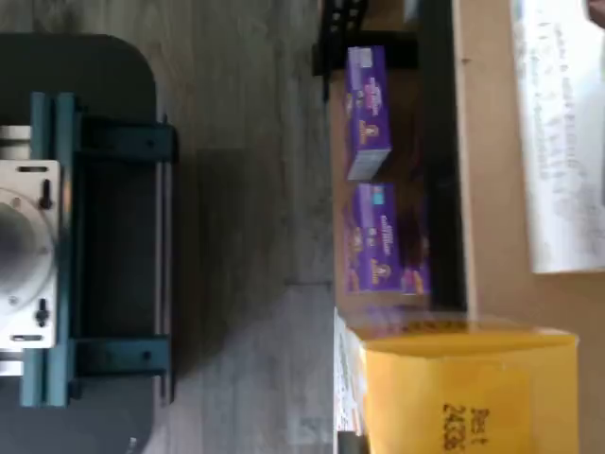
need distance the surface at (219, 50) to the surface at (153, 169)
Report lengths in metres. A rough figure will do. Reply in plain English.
The distance is about 0.45 meters.
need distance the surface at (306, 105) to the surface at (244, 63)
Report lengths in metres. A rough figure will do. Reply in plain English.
The distance is about 0.14 meters.
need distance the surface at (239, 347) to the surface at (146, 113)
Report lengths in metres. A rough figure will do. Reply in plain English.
The distance is about 0.45 meters.
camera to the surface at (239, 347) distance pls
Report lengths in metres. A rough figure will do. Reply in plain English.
Roughly 0.97 meters from the viewpoint.
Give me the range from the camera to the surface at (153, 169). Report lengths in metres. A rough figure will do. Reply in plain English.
I'd say 0.67 meters.
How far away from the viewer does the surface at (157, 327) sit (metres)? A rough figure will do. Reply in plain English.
That's 0.66 meters.
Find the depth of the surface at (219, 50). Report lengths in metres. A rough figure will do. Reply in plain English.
It's roughly 1.04 meters from the lens.
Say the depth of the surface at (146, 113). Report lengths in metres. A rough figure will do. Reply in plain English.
It's roughly 0.68 meters from the lens.
